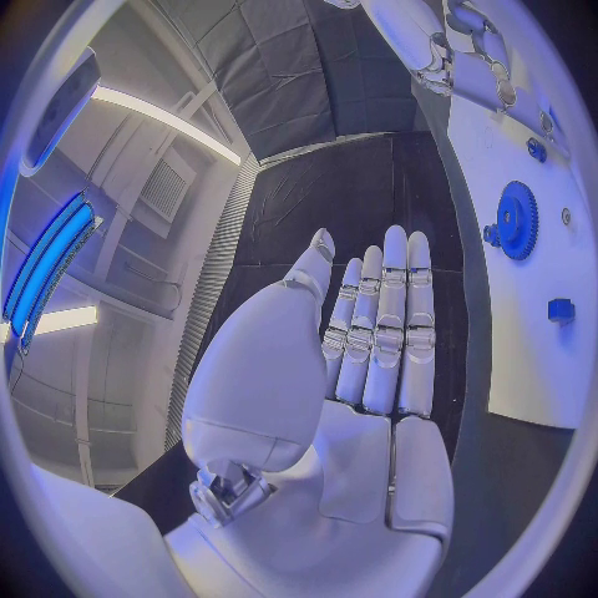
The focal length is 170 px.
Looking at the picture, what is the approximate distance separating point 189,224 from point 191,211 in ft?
0.56

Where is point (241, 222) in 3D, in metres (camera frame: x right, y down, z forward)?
(-0.488, -0.504, 1.255)

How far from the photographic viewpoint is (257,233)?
1106 mm

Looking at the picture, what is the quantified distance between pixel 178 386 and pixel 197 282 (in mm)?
728

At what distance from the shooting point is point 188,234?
1570mm

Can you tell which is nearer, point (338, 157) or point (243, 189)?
point (338, 157)

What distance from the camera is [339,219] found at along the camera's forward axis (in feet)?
2.71

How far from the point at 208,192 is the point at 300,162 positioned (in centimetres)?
131.7

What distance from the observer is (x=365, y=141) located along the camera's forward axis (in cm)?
92.1

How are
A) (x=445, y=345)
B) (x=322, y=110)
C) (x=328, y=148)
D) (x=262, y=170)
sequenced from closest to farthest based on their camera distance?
(x=445, y=345)
(x=322, y=110)
(x=328, y=148)
(x=262, y=170)

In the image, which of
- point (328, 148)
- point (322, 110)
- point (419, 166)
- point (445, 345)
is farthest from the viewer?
point (328, 148)

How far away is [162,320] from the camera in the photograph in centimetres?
131.8

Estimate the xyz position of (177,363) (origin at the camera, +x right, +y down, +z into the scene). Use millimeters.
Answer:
(-1035, 416, 1153)

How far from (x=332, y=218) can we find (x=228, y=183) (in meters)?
1.49

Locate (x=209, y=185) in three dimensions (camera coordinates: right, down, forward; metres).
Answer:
(-1.176, -1.185, 1.795)

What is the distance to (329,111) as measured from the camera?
2.818 ft

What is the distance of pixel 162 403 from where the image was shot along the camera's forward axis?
3.527 ft

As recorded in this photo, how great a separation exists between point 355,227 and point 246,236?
2.556 feet

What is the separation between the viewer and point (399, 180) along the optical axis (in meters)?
0.73

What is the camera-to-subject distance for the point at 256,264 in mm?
1023

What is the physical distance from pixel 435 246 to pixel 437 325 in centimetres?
27.7
